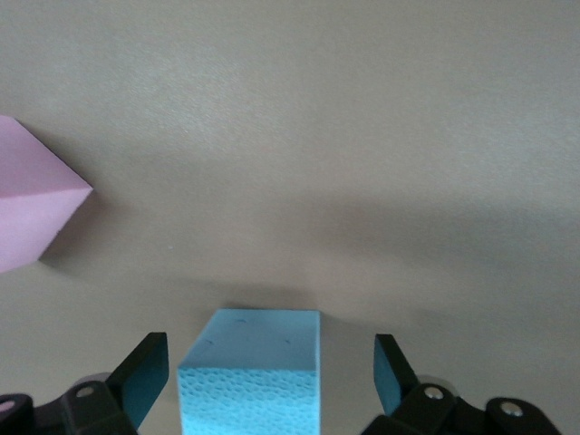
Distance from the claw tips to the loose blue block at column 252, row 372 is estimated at 0.020 meters.
